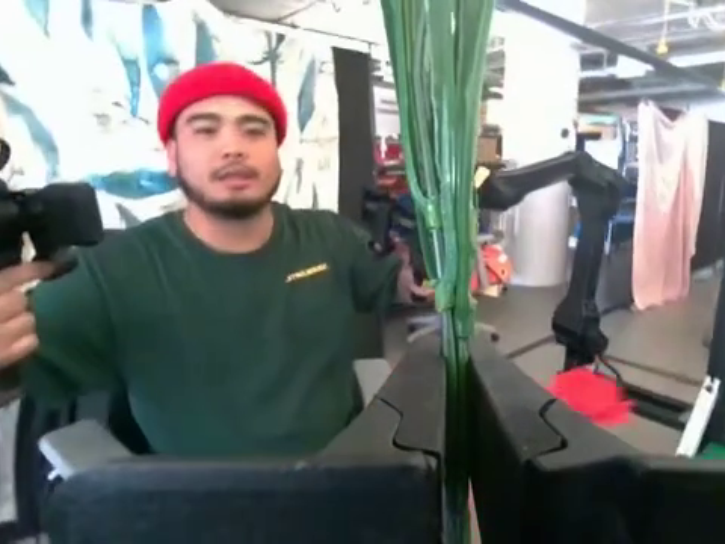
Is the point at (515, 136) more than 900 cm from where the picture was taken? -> No.
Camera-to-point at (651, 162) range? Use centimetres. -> 376.4 cm.
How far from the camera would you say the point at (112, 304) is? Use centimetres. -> 71.0 cm.
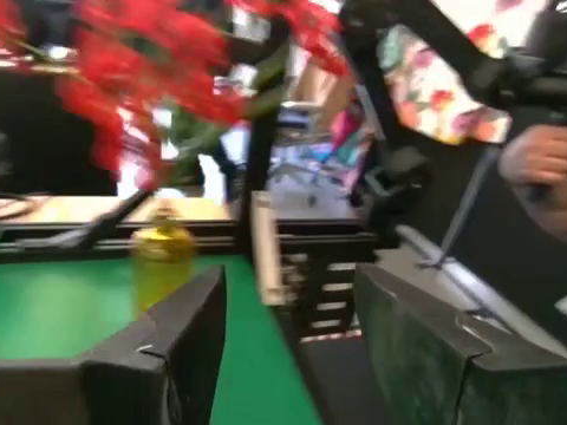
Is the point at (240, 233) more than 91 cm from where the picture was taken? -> No.
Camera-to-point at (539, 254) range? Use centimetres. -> 188.7 cm.
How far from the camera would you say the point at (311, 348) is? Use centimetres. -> 43.1 cm.
